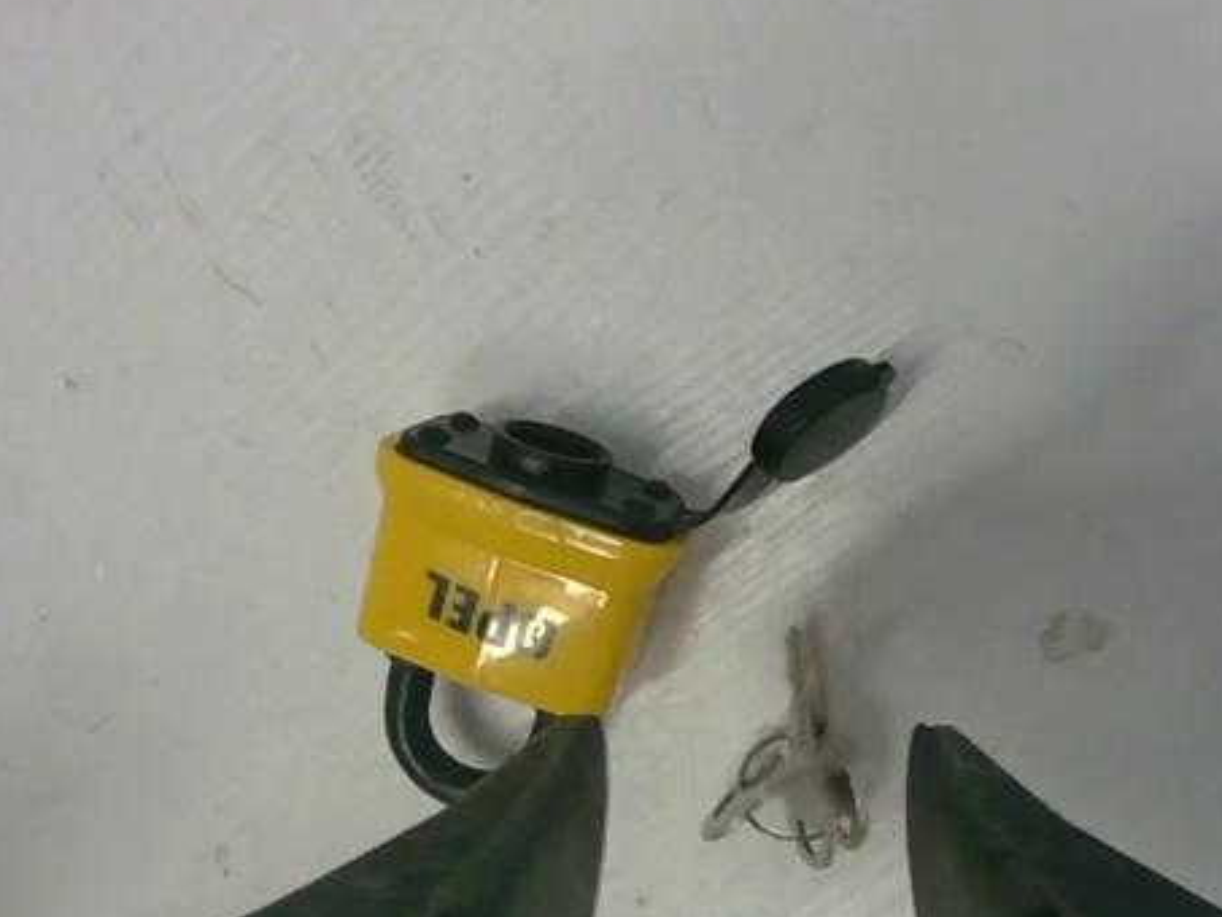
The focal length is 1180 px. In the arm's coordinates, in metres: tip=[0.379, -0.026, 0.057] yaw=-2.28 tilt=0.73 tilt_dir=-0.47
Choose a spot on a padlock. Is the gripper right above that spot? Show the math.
Padlock: pixel (535, 538)
Where the gripper would land: (821, 657)
Offset right in the image ≈ -0.040 m
Offset up in the image ≈ 0.022 m
Image right, in the arm's axes = (cos(yaw), sin(yaw)) = (cos(-2.28), sin(-2.28)) = (-0.651, -0.759)
Image up, in the arm's axes = (-sin(yaw), cos(yaw)) = (0.759, -0.651)
Move = offset right × image right + offset up × image up = -0.040 × (-0.651, -0.759) + 0.022 × (0.759, -0.651) = (0.043, 0.016) m
Goal = tip + move = (0.379, -0.026) + (0.043, 0.016) = (0.422, -0.010) m
Distance to move = √(0.043² + 0.016²) = 0.046 m
Lined up (within 0.02 m)? 0.046 ≥ 0.02, so no
